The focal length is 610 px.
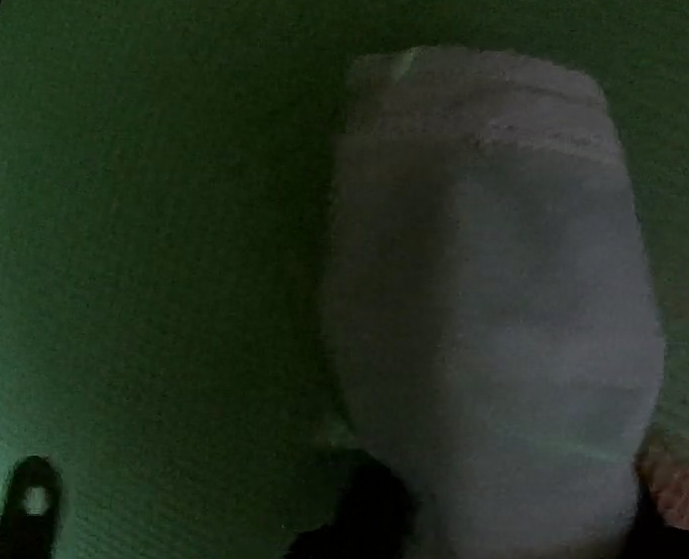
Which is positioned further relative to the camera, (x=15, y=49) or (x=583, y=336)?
(x=15, y=49)

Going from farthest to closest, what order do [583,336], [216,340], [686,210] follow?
[216,340], [686,210], [583,336]

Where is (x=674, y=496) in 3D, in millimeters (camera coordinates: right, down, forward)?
(67, 45, 109)

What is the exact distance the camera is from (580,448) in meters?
0.079

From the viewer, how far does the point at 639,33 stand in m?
0.101

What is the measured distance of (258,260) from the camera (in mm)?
121

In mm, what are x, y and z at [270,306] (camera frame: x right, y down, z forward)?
(-15, 5, 121)

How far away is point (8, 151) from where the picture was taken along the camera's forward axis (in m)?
0.135

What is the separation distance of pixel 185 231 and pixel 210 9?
46 millimetres

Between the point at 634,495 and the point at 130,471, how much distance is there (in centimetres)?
11.4

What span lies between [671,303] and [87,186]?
12.5cm

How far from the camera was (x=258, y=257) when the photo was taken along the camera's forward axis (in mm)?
121

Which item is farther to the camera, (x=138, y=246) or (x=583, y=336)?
(x=138, y=246)

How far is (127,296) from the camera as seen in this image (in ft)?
0.430

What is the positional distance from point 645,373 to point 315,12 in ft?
0.293

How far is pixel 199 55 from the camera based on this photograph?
0.393ft

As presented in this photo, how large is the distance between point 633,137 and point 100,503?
0.150 metres

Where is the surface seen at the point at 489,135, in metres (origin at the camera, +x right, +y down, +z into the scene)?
(0.019, -0.019, 0.079)

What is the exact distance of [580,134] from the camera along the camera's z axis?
0.080 meters

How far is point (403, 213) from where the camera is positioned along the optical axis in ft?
0.274

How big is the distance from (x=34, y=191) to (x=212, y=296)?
2.15 inches

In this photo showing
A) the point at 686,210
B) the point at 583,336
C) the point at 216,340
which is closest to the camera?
the point at 583,336

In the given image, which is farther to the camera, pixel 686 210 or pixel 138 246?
pixel 138 246
